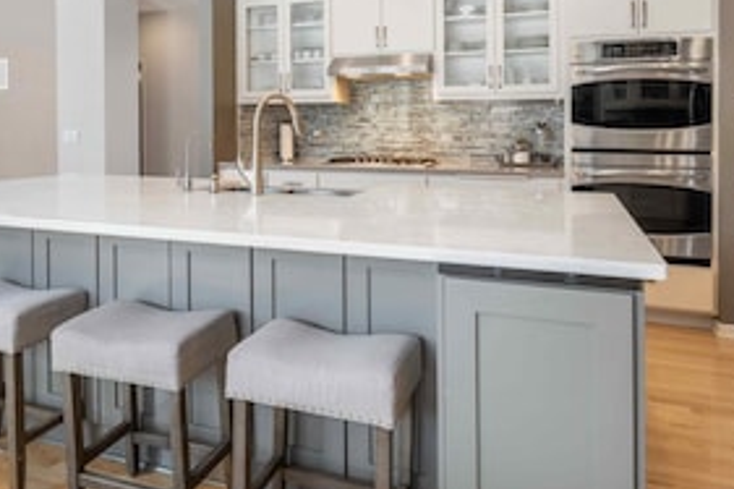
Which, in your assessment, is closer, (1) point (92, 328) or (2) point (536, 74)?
(1) point (92, 328)

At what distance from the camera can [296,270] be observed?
197cm

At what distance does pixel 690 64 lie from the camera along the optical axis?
3568mm

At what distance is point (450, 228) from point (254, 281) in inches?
27.0

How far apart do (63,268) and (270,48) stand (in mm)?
2926

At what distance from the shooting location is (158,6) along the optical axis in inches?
275

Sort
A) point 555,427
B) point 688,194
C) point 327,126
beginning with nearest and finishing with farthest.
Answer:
point 555,427
point 688,194
point 327,126

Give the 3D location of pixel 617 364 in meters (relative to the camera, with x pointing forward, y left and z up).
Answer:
(1.39, -0.50, -0.23)

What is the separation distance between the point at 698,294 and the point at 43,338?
10.8 ft

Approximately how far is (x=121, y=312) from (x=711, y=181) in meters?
3.16

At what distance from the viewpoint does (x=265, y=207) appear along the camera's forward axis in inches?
81.1

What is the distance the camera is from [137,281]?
2.17 m

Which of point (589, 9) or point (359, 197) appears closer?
point (359, 197)

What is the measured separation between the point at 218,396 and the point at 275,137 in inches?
131

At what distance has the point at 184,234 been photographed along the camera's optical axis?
1.64 meters

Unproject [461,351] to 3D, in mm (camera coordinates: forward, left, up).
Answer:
(1486, -198, -223)

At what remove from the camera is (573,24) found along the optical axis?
375 centimetres

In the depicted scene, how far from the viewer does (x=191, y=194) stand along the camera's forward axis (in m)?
2.39

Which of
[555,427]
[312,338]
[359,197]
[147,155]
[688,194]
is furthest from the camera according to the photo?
[147,155]

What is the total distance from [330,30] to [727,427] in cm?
334

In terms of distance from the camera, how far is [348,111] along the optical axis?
5.04m

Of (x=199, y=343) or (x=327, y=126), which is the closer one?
(x=199, y=343)

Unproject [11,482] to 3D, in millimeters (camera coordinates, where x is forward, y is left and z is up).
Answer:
(2055, 1098, -714)
